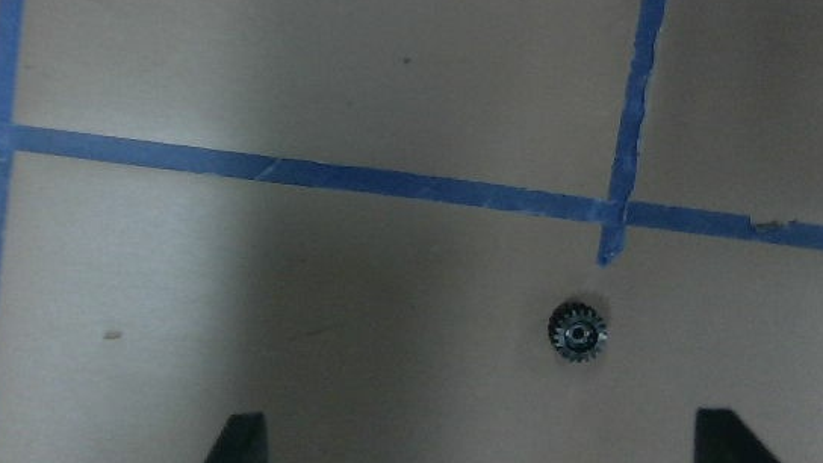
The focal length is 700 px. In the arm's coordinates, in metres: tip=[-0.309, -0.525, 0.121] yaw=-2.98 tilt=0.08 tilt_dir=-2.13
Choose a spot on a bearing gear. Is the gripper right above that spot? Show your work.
Bearing gear: pixel (577, 327)
Going straight down, the gripper lands at: (439, 301)
Gap right in the image: about 0.055 m
Gap up in the image: about -0.011 m
Image right, in the arm's axes = (cos(yaw), sin(yaw)) = (cos(-2.98), sin(-2.98)) = (-0.987, -0.161)
Image up, in the arm's axes = (-sin(yaw), cos(yaw)) = (0.161, -0.987)
Move = gap right * image right + gap up * image up = 0.055 * (-0.987, -0.161) + (-0.011) * (0.161, -0.987) = (-0.056, 0.002) m
Goal = tip + move = (-0.309, -0.525) + (-0.056, 0.002) = (-0.365, -0.523) m
Distance to move = sqrt((-0.056)^2 + 0.002^2) = 0.056 m
Lined up (within 0.02 m)? 0.056 >= 0.02, so no
